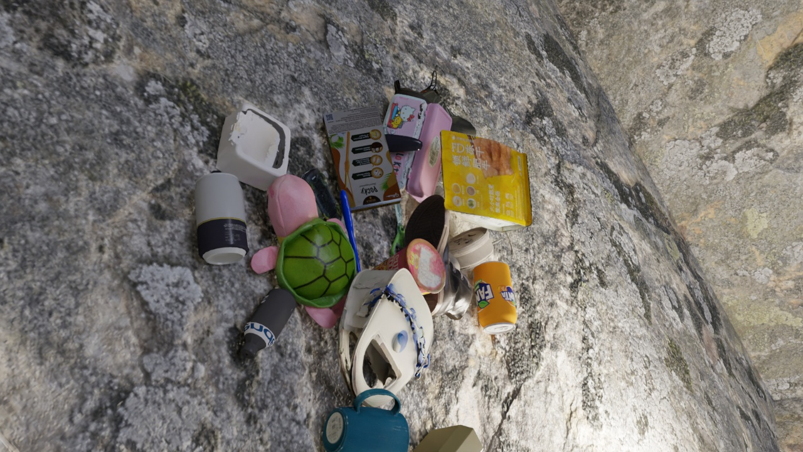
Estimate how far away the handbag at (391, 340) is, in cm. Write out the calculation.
Edges: (392, 269), (393, 394)
Actual span: about 19.1 cm
Span in pixels = sqrt((393 - 392)^2 + (394 - 269)^2) = 125 px
Focal length: about 580 px
Distance = focal length * actual span / span in pixels = 580 * 19.1 / 125 = 88.6 cm
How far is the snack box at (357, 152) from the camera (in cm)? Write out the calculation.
Edges: (351, 109), (373, 207)
Actual span: about 18.2 cm
Span in pixels = sqrt((373 - 351)^2 + (207 - 109)^2) = 100 px
Distance = focal length * actual span / span in pixels = 580 * 18.2 / 100 = 105.6 cm
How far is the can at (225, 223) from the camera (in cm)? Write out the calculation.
Edges: (216, 172), (224, 264)
Actual span: about 12.6 cm
Span in pixels = sqrt((224 - 216)^2 + (264 - 172)^2) = 92 px
Distance = focal length * actual span / span in pixels = 580 * 12.6 / 92 = 79.4 cm
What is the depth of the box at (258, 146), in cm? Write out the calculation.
Edges: (222, 131), (288, 164)
Actual span: about 11.3 cm
Span in pixels = sqrt((288 - 222)^2 + (164 - 131)^2) = 74 px
Distance = focal length * actual span / span in pixels = 580 * 11.3 / 74 = 88.6 cm
